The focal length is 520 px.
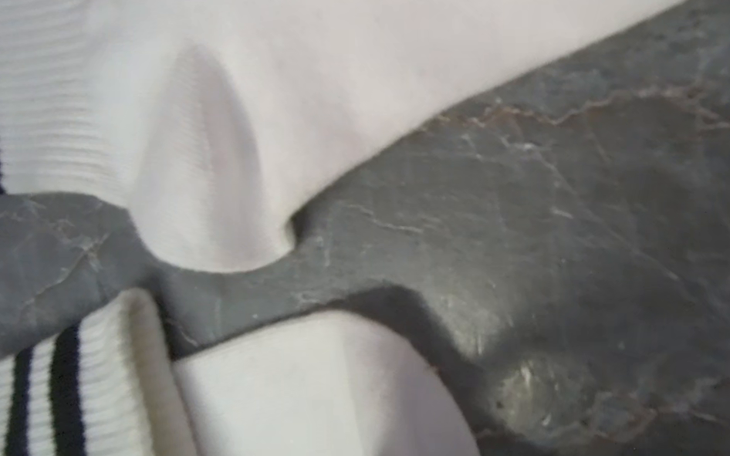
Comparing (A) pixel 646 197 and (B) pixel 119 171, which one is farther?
(B) pixel 119 171

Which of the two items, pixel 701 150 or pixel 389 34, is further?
pixel 389 34

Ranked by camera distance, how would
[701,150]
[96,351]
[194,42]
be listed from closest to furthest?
1. [701,150]
2. [194,42]
3. [96,351]

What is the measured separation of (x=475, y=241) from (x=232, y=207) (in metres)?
0.054

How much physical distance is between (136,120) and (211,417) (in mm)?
69

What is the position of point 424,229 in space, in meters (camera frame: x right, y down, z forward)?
(0.013, 0.000, 0.106)

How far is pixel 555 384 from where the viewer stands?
0.312ft

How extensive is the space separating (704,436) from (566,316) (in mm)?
30

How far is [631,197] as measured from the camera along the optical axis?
0.083 meters

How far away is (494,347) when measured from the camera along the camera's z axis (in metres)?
0.101

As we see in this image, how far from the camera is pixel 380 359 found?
0.371 ft

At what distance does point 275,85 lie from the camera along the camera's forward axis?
0.368 feet

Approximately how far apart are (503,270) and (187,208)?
0.071 meters

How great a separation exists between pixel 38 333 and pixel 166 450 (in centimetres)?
7.1

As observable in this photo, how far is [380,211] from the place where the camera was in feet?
0.366

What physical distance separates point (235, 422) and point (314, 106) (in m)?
0.076

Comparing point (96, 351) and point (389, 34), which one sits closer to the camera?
point (389, 34)

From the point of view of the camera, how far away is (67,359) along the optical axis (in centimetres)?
15.2

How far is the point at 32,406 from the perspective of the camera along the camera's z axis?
156 mm

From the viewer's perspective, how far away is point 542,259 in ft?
0.306

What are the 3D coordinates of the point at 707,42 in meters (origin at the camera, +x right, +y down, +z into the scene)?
(0.055, -0.028, 0.072)

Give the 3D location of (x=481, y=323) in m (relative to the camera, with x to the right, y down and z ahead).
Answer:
(0.024, 0.018, 0.102)

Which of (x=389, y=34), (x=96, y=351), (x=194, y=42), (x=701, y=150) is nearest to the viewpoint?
(x=701, y=150)
